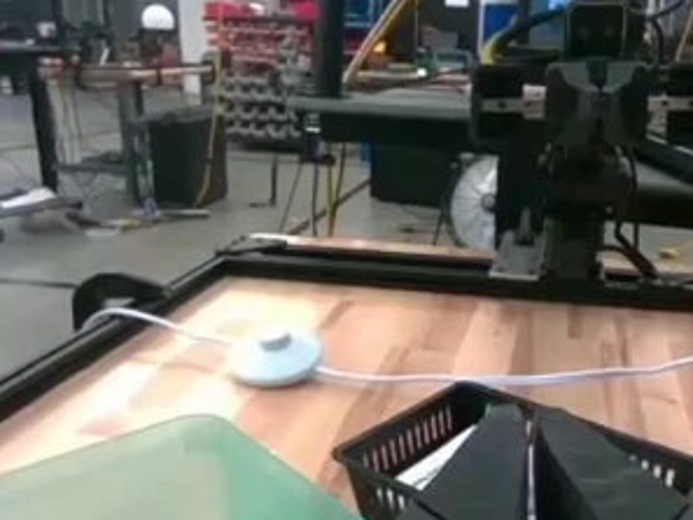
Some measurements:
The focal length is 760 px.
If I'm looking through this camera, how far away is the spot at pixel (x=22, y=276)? 3.088 m
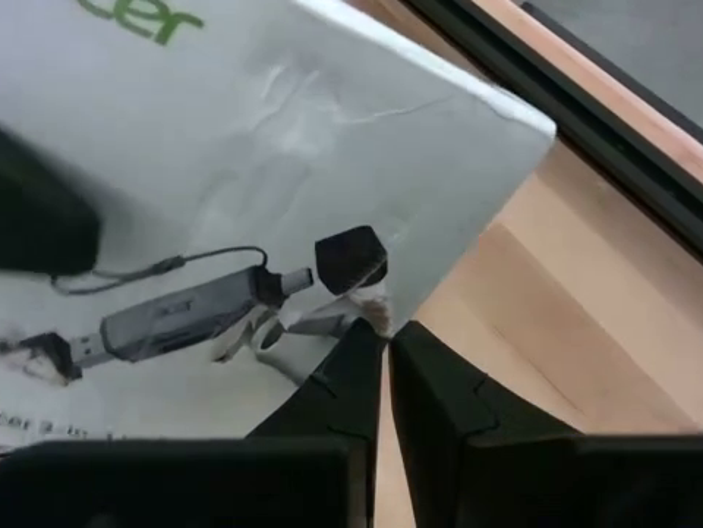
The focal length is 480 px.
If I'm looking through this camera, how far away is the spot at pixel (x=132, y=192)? 0.080 m
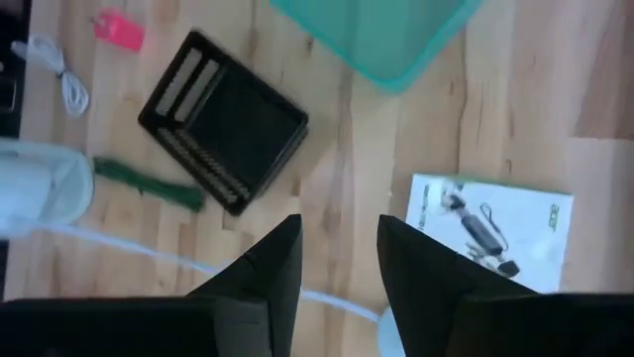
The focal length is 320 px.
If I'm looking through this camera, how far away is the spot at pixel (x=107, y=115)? 0.413 m
